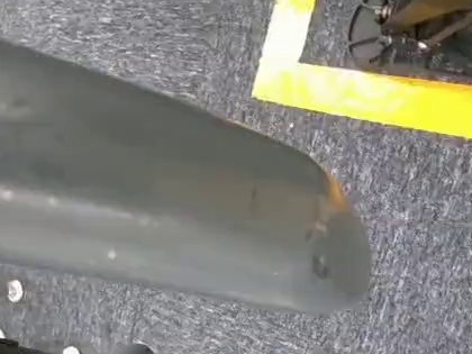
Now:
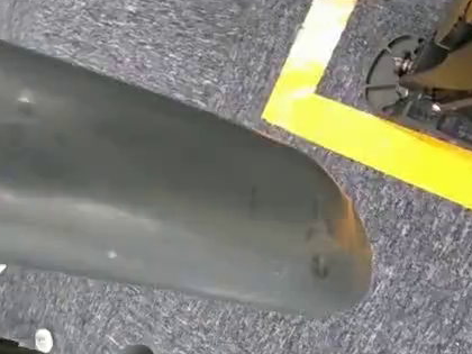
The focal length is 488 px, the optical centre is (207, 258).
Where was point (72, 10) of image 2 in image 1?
[48, 33]
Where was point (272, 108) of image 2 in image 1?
[260, 85]
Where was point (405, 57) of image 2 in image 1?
[383, 4]
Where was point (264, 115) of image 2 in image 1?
[254, 93]
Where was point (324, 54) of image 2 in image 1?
[302, 23]
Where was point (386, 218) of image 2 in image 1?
[392, 166]
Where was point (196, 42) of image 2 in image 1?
[175, 38]
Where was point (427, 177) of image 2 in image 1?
[424, 117]
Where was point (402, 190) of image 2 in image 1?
[403, 136]
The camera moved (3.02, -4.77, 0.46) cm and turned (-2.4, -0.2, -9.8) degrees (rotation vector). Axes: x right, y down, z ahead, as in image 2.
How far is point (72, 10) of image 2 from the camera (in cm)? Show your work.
In image 1: (48, 33)
Lens distortion: small
Without the rotation = (48, 33) rotated by (2.4, 0.2, 9.8) degrees = (90, -16)
Disparity in y = -16 - 10 = -26 px
Pixels from centre = -16 - 258 = -274 px
Depth = (focal length * move down - pixels from centre * move ahead) / disparity = (488 * (-4.77) - (-274) * 0.46) / (-26) = (-2327.76 - (-126.04)) / (-26) = -2201.72 / (-26) = 84.7 cm
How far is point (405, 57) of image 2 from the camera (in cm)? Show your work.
In image 1: (383, 4)
Lens distortion: small
Without the rotation = (383, 4) rotated by (2.4, 0.2, 9.8) degrees = (432, 12)
Disparity in y = 12 - 57 = -45 px
Pixels from centre = 12 - 258 = -246 px
Depth = (focal length * move down - pixels from centre * move ahead) / disparity = (488 * (-4.77) - (-246) * 0.46) / (-45) = (-2327.76 - (-113.16)) / (-45) = -2214.6 / (-45) = 49.2 cm
